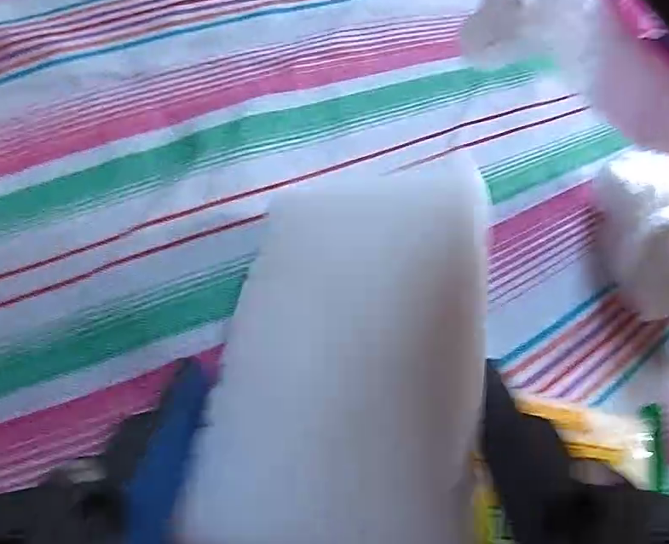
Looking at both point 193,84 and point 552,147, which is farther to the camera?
point 552,147

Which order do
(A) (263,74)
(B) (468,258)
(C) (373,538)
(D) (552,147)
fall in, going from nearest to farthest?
(C) (373,538) < (B) (468,258) < (A) (263,74) < (D) (552,147)

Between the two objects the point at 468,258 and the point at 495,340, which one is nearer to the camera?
the point at 468,258

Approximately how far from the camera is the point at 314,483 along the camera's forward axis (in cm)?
10.4

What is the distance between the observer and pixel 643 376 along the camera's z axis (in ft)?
0.541

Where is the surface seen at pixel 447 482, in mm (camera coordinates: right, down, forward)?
(23, 43, 99)

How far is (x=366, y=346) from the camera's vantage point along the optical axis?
0.386 ft

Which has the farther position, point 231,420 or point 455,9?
point 455,9

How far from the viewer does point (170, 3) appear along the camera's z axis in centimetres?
17.5

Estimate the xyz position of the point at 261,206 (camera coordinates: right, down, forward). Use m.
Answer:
(-0.022, -0.019, 0.153)

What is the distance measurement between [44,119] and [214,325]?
0.087 m

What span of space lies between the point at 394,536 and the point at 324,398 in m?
0.034

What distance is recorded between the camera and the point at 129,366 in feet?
0.414

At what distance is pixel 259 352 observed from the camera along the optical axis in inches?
4.93

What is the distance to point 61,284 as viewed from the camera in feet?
0.423

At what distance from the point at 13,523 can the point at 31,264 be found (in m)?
0.083

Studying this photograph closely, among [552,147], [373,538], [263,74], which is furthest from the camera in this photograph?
[552,147]

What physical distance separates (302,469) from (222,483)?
0.019 m

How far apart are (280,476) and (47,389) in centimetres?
6.4

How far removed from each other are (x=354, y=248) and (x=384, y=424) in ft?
0.153

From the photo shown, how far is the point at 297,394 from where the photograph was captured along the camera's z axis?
11.6 centimetres

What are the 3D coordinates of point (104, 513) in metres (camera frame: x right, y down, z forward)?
(-0.036, 0.039, 0.072)

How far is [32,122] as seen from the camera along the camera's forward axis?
14.3 centimetres
